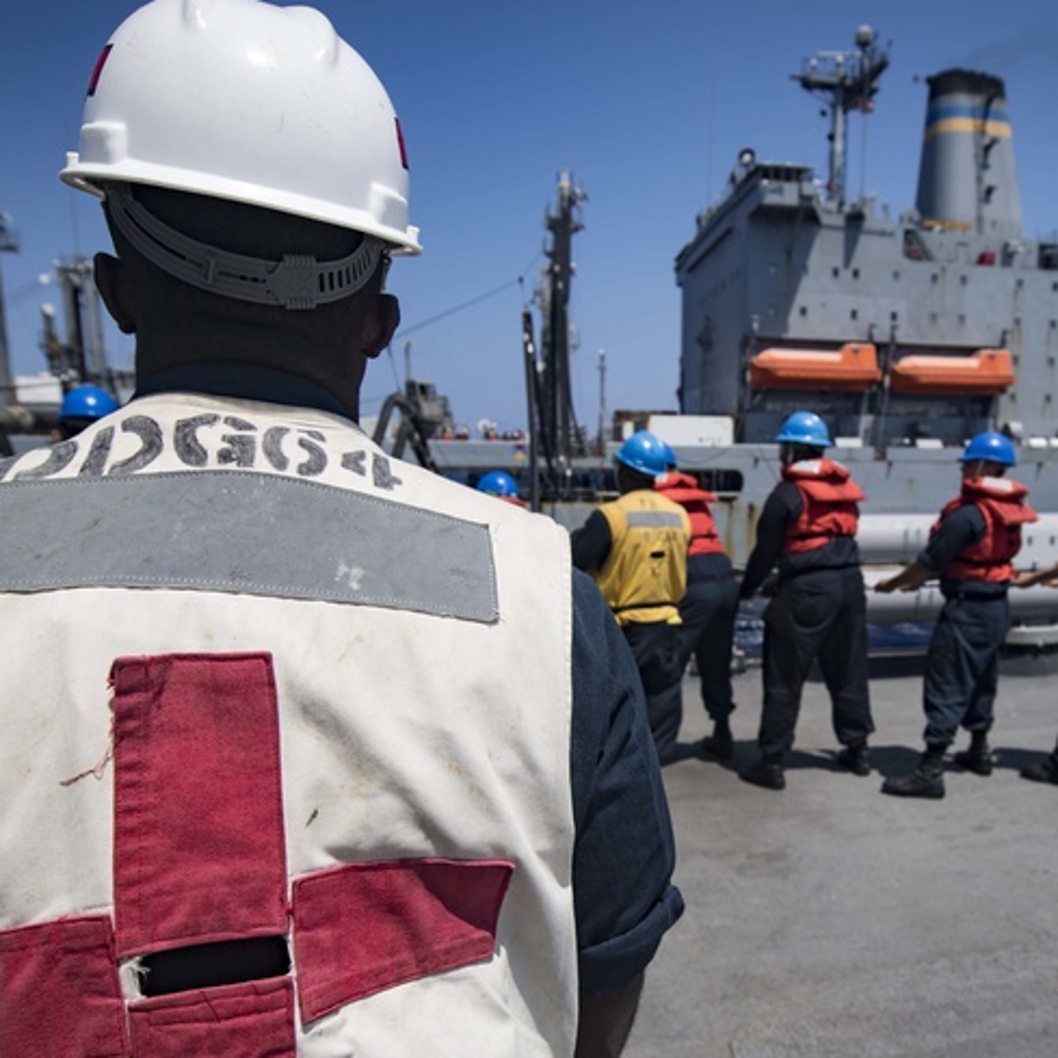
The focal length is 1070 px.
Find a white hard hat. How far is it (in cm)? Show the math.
Pixel: (245, 115)
Opposite edges: (94, 68), (405, 163)
Size in the image = √((405 − 94)² + (163 − 68)²) = 325 px
Real size ≈ 24.5 cm
Depth = focal length × real size / size in the image = 1070 × 24.5 / 325 = 80.7 cm
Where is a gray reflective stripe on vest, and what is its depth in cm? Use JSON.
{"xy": [187, 541], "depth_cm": 71.3}
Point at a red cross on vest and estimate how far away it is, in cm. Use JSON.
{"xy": [182, 907], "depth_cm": 67.4}
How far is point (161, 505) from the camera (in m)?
0.725
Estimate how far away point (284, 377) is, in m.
0.815
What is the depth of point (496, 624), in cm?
76.1
